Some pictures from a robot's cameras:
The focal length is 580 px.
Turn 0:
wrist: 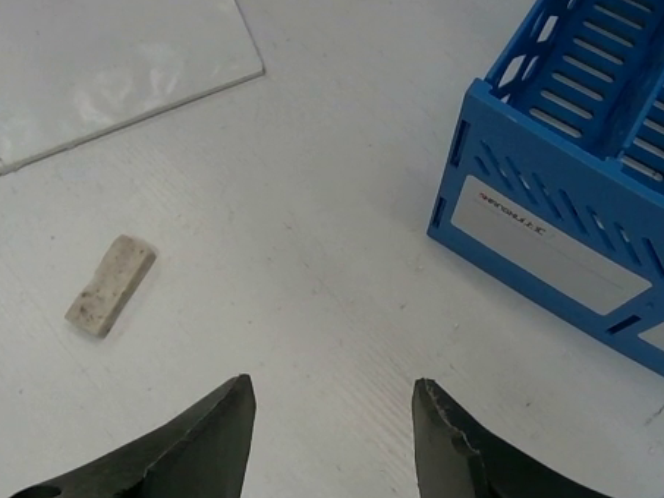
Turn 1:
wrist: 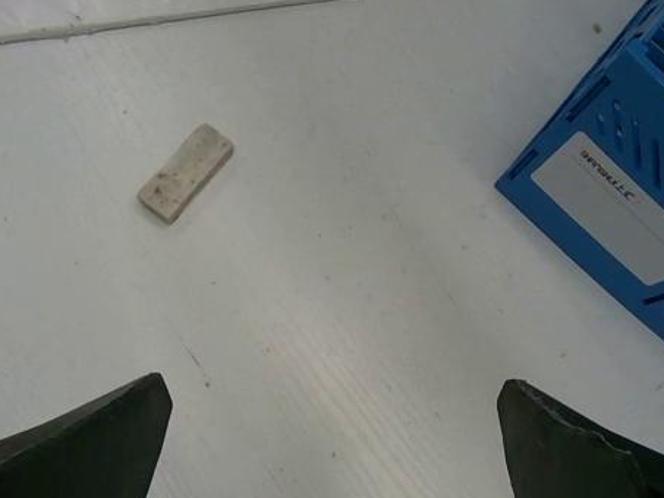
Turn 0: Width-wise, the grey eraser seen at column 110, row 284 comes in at 2.2 centimetres.
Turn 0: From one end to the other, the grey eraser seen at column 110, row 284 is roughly 5.7 centimetres.
